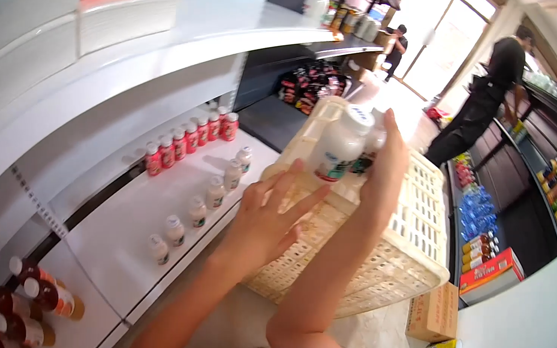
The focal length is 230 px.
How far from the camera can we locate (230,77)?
85.7cm

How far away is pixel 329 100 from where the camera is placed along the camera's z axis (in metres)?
0.550

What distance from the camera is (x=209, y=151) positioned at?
3.019 feet

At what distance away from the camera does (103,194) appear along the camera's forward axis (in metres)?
0.635

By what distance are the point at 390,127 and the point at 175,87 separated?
67.7 cm

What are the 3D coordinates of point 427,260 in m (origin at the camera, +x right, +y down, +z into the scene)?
(0.254, 0.142, 0.312)

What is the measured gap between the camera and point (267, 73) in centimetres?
112.7

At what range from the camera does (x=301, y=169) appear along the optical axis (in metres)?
0.325

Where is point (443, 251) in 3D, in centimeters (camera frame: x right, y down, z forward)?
(33.1, 14.9, 35.6)

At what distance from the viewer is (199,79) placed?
2.444 ft

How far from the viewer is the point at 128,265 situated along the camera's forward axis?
0.531 meters

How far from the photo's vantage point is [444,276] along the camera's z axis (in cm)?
31.4

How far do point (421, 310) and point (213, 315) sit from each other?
0.912 m

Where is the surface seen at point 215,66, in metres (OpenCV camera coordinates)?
(-0.226, -0.392, 0.754)

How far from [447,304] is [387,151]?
1.095 m

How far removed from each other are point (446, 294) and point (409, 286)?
0.823m

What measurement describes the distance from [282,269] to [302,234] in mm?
186
